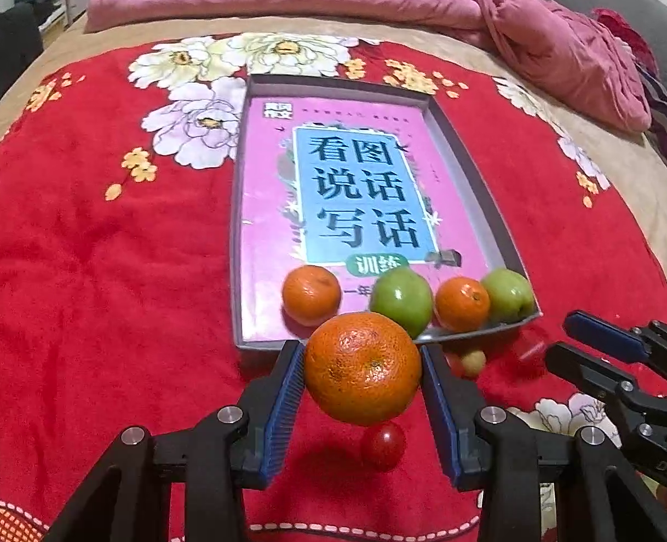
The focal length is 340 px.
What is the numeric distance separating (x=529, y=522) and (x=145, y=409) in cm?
21.0

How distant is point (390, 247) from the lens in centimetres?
27.3

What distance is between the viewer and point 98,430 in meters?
0.16

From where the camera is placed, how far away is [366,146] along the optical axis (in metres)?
0.34

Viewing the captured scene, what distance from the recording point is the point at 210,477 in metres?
0.06

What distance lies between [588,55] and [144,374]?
908mm

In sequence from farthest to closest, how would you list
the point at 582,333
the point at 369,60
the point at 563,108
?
the point at 563,108, the point at 369,60, the point at 582,333

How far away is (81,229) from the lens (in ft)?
0.76

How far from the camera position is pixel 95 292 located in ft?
0.68

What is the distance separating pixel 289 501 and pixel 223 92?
40.7 cm

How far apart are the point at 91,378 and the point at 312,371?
17.3 centimetres

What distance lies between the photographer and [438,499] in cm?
18.2

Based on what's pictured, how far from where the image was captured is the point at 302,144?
0.32m

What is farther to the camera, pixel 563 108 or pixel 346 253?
pixel 563 108

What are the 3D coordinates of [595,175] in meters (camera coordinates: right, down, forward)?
(0.415, -0.154, 0.404)

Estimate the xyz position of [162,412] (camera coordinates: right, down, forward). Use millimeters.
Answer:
(-109, 89, 180)

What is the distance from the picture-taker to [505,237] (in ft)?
0.90

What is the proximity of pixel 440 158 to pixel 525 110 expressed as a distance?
0.861 ft

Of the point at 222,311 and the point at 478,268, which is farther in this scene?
the point at 478,268

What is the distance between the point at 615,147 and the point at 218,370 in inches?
34.42

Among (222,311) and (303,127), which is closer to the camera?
(222,311)

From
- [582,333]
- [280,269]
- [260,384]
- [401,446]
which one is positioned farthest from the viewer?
[280,269]

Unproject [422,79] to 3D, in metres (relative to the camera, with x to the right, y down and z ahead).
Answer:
(0.126, -0.284, 0.429)
